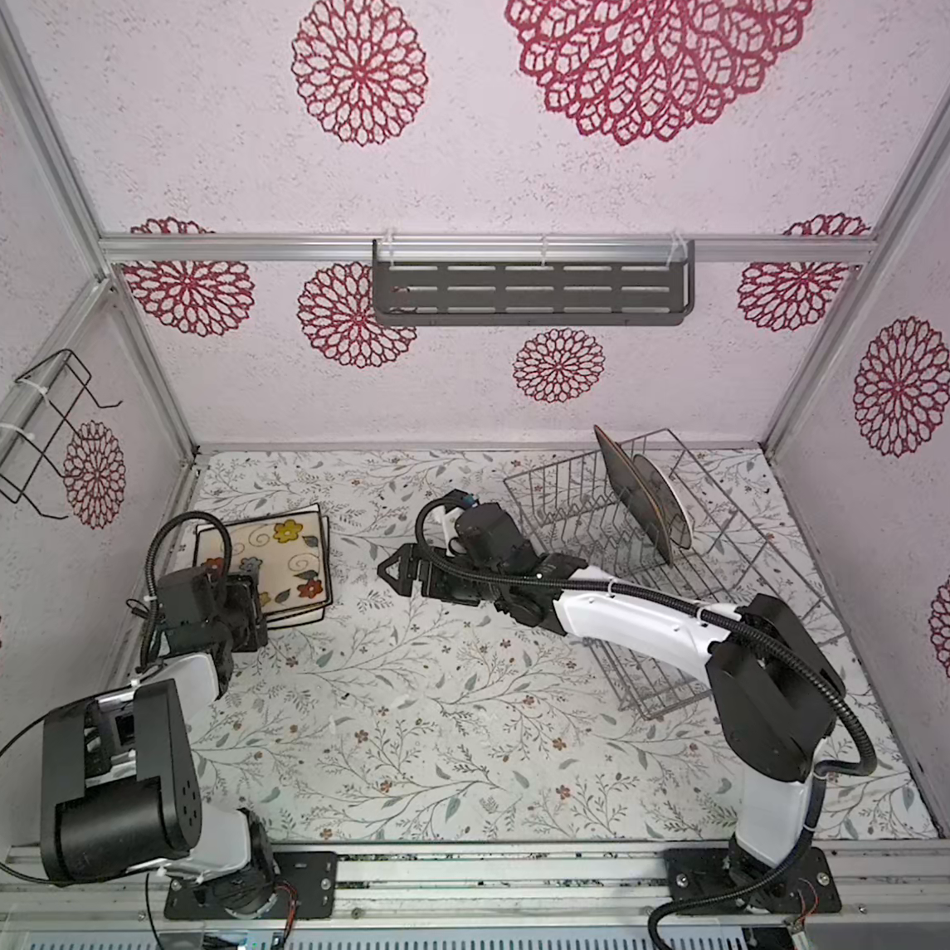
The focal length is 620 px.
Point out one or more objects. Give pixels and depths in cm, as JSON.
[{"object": "chrome wire dish rack", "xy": [646, 509], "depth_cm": 104.7}, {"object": "grey round plate", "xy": [667, 499], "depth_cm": 91.7}]
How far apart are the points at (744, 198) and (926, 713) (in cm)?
79.4
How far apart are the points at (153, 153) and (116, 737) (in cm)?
77.1
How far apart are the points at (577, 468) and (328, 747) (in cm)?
59.9
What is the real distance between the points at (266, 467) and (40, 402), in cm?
45.6
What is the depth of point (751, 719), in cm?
49.1
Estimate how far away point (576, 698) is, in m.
0.915
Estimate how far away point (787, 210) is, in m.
0.920
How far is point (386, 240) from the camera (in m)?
0.918
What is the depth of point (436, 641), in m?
0.971
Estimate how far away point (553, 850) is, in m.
0.793
